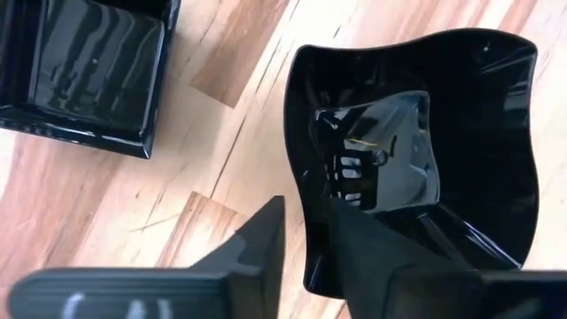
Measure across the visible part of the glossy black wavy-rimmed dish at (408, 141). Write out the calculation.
True span ~ 8.9 cm
Edge pixels: (294, 175), (530, 148)
Apparent span = sqrt((530 - 294)**2 + (175 - 148)**2) = 238 px
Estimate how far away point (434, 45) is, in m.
0.11
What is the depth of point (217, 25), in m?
0.12
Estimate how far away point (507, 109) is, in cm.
10.7
